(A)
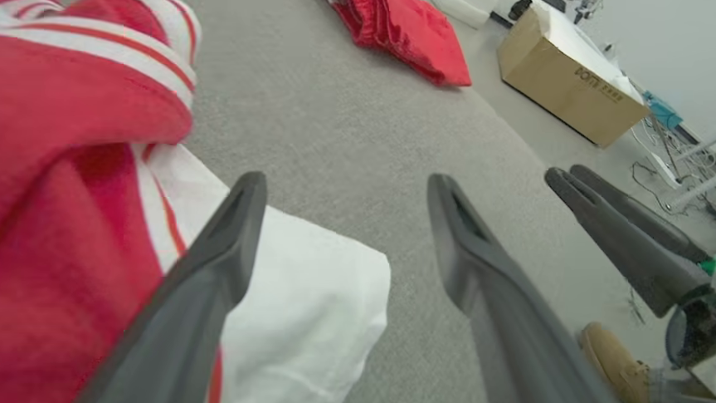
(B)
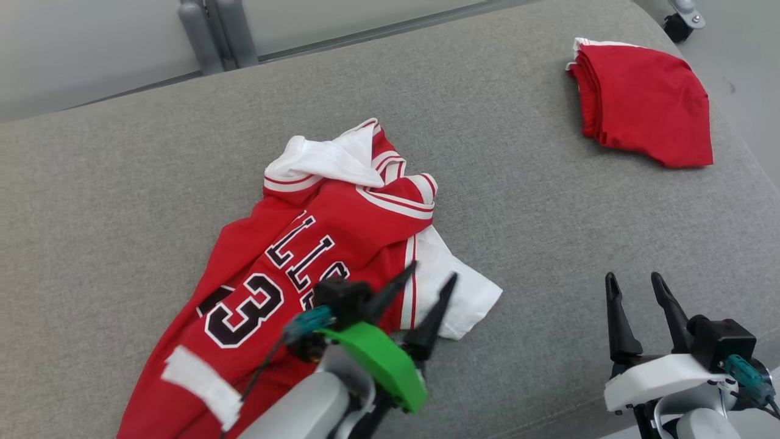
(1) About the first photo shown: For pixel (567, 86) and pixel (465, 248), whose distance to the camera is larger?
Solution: pixel (567, 86)
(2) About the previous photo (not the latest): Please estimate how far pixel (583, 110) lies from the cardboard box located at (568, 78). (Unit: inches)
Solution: 6.3
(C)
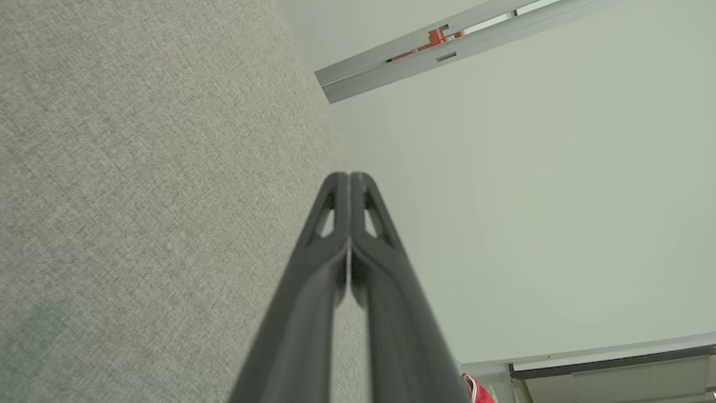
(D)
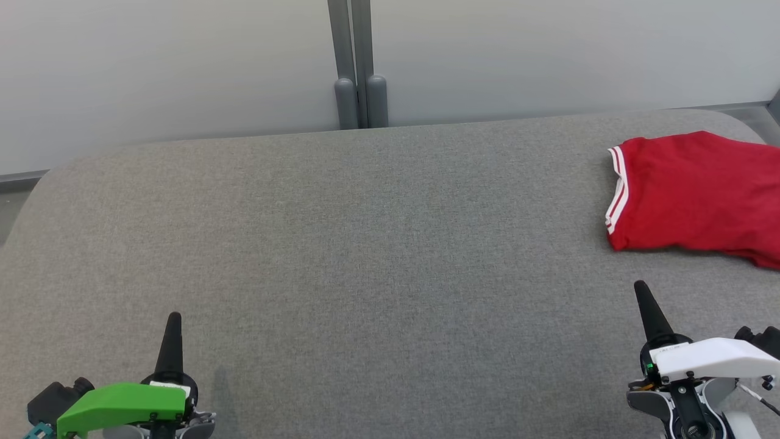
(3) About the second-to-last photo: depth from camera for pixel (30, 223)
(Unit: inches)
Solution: 5.3
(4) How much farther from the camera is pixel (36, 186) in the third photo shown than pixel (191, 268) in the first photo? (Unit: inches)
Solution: 2.5
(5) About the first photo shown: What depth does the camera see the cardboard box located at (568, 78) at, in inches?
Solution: 63.1
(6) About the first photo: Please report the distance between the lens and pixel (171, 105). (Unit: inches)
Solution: 5.2
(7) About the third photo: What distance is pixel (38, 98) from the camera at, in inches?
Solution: 5.6
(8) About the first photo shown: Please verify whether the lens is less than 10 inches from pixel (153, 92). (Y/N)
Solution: Y
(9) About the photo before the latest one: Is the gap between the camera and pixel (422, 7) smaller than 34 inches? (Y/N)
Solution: Y
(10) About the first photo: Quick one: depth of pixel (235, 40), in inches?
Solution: 10.4
